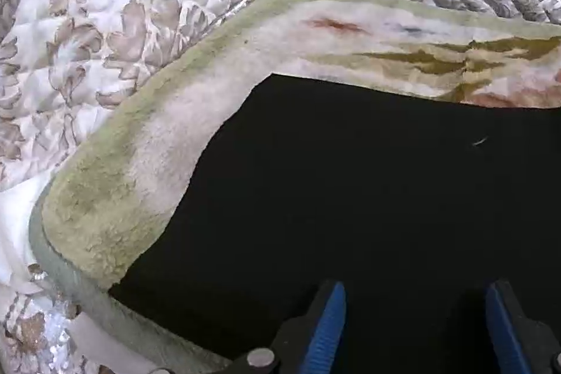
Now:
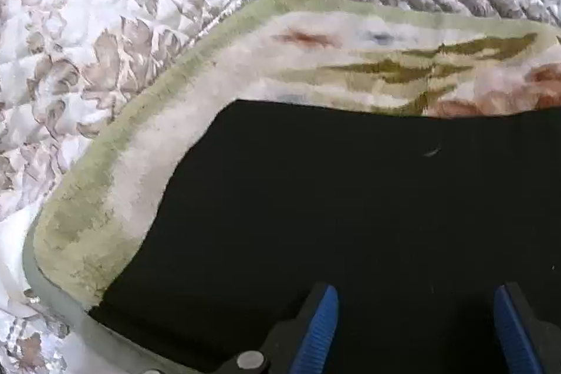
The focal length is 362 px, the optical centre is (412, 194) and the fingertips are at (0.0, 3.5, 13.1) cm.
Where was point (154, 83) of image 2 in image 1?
[180, 58]
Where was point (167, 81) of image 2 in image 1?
[195, 57]
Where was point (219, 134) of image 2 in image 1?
[254, 110]
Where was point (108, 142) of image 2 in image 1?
[131, 112]
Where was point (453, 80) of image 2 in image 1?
[487, 75]
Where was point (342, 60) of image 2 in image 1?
[376, 48]
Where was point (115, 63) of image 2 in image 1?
[141, 33]
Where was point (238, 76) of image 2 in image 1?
[270, 55]
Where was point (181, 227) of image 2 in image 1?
[207, 208]
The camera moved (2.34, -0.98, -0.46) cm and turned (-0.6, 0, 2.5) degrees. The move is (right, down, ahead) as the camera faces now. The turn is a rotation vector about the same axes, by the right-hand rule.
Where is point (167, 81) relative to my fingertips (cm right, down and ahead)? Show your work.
In image 1: (195, 57)
Lens distortion: too large to triangulate
Depth by eye ≈ 21.9 cm
Right of the camera ≈ -18.6 cm
Down from the camera ≈ -8.6 cm
From the fingertips = (right, down, depth) - fingertips = (-18.6, -8.6, 21.9) - (0.0, 3.5, 13.1) = (-18.6, -12.1, 8.8) cm
Between the fingers? no
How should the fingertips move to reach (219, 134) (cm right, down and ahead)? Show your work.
In image 1: (254, 110)
Lens distortion: too large to triangulate
Depth by eye ≈ 18.0 cm
Right of the camera ≈ -10.8 cm
Down from the camera ≈ -3.4 cm
From the fingertips = (right, down, depth) - fingertips = (-10.8, -3.4, 18.0) - (0.0, 3.5, 13.1) = (-10.8, -6.9, 4.9) cm
Between the fingers? no
